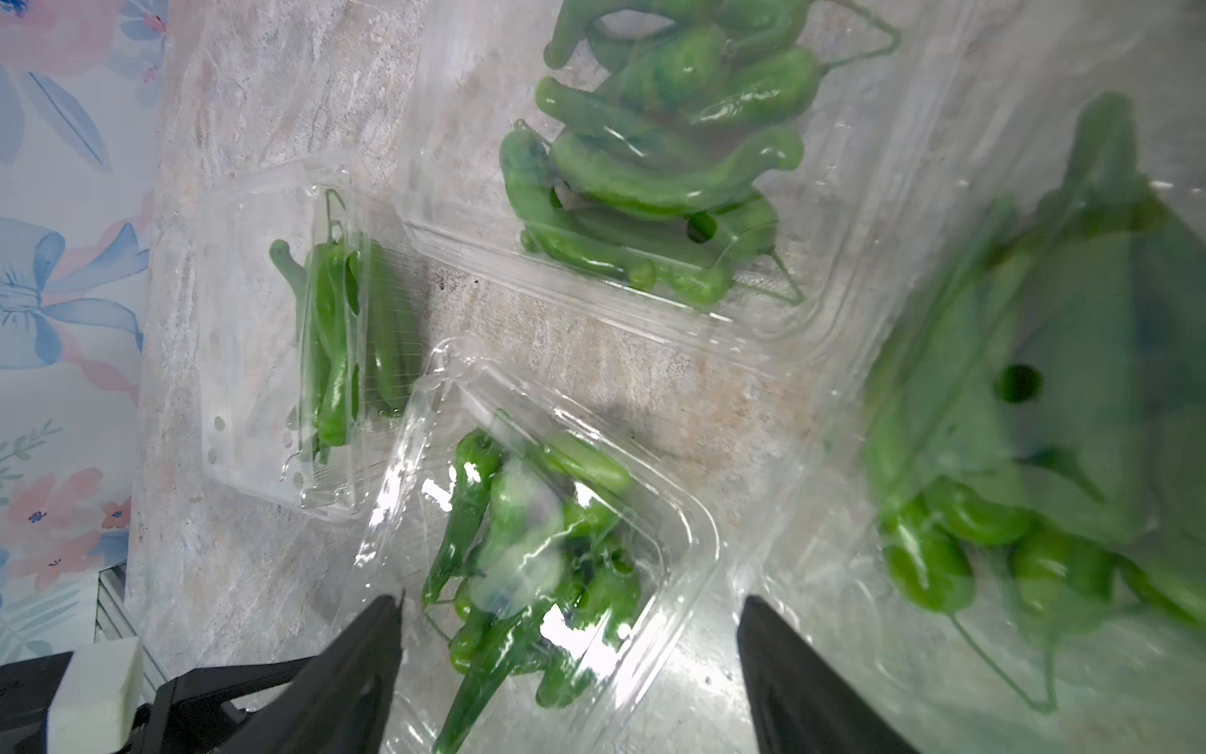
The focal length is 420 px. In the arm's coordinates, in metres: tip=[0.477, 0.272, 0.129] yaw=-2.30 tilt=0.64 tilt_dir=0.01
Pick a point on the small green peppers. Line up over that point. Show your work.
Small green peppers: pixel (660, 176)
Going straight down, the gripper lands at: (690, 495)
Gap right in the image ~ 0.000 m
Gap up in the image ~ 0.115 m
Image right, in the arm's axes = (cos(yaw), sin(yaw)) = (cos(-2.30), sin(-2.30)) = (-0.666, -0.746)
Image up, in the arm's axes = (-sin(yaw), cos(yaw)) = (0.746, -0.666)
Move = gap right * image right + gap up * image up = 0.000 * (-0.666, -0.746) + 0.115 * (0.746, -0.666) = (0.086, -0.077) m
New position = tip + move = (0.477, 0.272) + (0.086, -0.077) = (0.563, 0.195) m
Distance to move = sqrt(0.086**2 + (-0.077)**2) = 0.115 m
Already lined up (within 0.02 m)? 0.115 >= 0.02, so no
